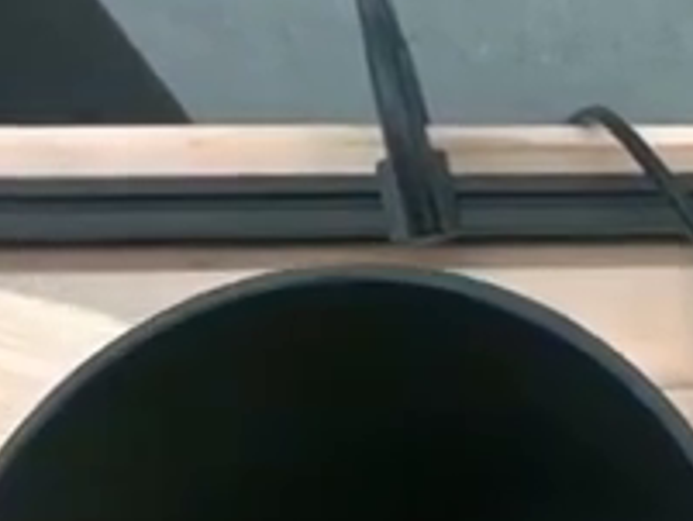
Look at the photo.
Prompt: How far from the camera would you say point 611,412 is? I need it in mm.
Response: approximately 106 mm

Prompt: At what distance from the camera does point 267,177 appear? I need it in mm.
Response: approximately 406 mm

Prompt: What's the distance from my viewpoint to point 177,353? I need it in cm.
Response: approximately 11.5 cm

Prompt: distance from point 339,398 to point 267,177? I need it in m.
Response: approximately 0.283 m

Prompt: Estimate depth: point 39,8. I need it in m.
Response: approximately 0.920 m

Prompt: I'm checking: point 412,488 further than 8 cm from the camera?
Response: yes

